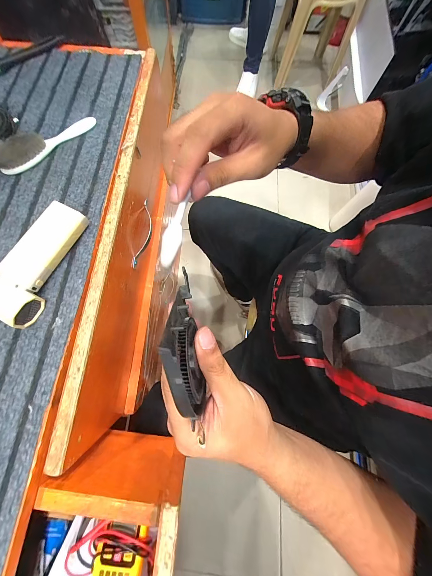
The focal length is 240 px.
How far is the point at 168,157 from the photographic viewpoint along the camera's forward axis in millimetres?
173

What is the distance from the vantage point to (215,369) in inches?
7.36

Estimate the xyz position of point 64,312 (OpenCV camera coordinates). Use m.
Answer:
(-0.174, 0.026, 0.258)

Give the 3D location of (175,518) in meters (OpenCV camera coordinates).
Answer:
(-0.039, 0.205, 0.234)

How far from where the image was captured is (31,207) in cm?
28.4

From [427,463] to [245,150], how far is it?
27.0cm

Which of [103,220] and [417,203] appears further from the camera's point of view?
[103,220]

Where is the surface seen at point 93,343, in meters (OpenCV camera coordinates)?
(-0.142, 0.061, 0.266)

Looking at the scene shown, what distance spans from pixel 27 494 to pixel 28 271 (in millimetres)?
213

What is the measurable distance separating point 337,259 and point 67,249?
322 millimetres

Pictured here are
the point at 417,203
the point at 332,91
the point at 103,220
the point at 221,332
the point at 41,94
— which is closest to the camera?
the point at 417,203

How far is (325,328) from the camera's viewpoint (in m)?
0.30

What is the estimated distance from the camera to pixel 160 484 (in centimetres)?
28.5

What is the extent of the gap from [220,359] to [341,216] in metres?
1.19

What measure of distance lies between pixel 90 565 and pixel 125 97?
63.8 cm

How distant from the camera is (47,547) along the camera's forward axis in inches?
13.64

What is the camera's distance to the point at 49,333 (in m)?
0.25

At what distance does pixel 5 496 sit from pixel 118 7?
110.6 centimetres

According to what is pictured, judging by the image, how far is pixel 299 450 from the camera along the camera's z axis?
239 mm

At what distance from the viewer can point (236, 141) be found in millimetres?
180

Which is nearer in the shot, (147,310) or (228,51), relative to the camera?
(147,310)

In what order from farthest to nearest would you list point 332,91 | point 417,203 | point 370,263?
1. point 332,91
2. point 370,263
3. point 417,203

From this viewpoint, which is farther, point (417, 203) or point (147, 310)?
point (147, 310)
